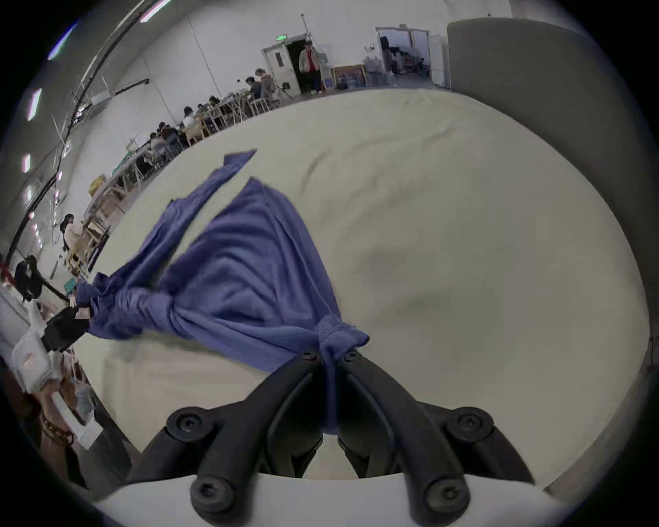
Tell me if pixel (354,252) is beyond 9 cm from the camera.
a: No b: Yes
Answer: b
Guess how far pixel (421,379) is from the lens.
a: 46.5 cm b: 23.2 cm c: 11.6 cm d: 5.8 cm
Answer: c
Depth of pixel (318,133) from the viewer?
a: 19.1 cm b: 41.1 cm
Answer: b
